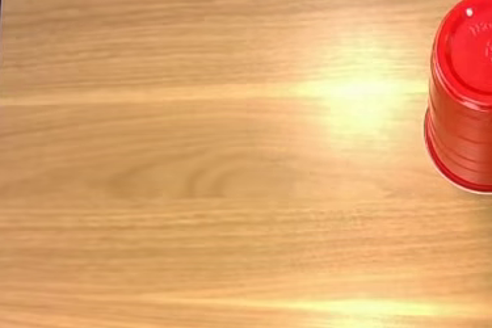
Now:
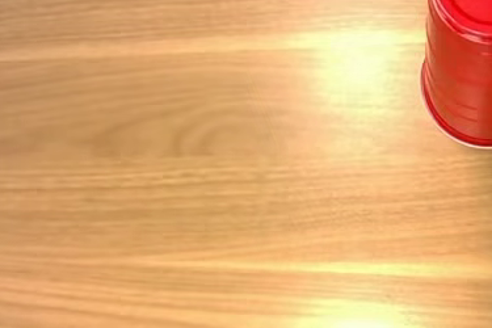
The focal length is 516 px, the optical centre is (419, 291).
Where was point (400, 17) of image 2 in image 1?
[404, 68]
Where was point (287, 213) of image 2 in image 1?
[296, 253]
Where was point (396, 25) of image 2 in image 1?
[401, 75]
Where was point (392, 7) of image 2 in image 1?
[397, 58]
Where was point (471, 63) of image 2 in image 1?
[471, 126]
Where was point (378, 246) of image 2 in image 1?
[382, 286]
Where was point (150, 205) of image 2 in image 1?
[164, 244]
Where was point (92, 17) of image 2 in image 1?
[111, 65]
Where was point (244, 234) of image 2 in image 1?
[254, 273]
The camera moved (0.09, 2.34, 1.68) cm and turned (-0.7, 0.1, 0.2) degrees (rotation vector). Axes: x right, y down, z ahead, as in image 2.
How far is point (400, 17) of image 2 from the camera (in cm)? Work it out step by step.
Same point in image 1: (404, 68)
Lens distortion: small
With the camera's turn undone = (404, 68) rotated by (0.7, -0.1, -0.2) degrees = (402, 61)
Shift in y = 61 - 17 = 44 px
Pixels from centre = 61 - 291 = -230 px
Depth = (focal length · move down - pixels from centre · move ahead) / shift = (516 · 2.34 - (-230) · 1.68) / 44 = (1207.44 - (-386.4)) / 44 = 1593.84 / 44 = 36.2 cm
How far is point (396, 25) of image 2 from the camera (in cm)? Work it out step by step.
Same point in image 1: (401, 75)
Lens distortion: small
With the camera's turn undone = (401, 75) rotated by (0.7, -0.1, -0.2) degrees = (399, 68)
Shift in y = 68 - 25 = 43 px
Pixels from centre = 68 - 291 = -223 px
Depth = (focal length · move down - pixels from centre · move ahead) / shift = (516 · 2.34 - (-223) · 1.68) / 43 = (1207.44 - (-374.64)) / 43 = 1582.08 / 43 = 36.8 cm
